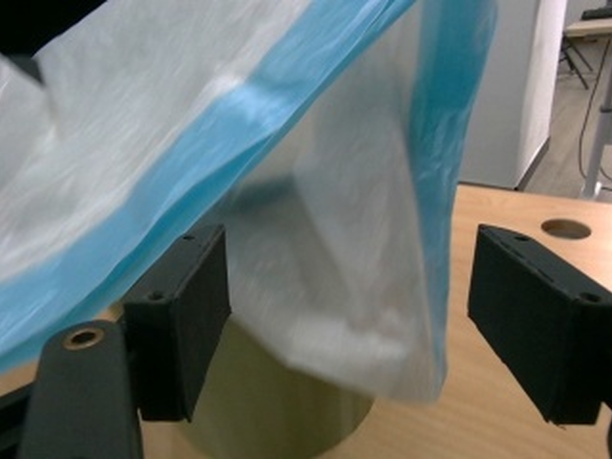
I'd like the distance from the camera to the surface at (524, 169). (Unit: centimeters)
184.7 cm.
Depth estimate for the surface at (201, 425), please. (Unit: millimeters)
256 mm.
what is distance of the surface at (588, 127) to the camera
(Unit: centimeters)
248.1 cm.
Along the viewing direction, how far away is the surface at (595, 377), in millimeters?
72 mm.
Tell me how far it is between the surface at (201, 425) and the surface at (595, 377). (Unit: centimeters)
23.6 cm.
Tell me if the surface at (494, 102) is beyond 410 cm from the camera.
No.
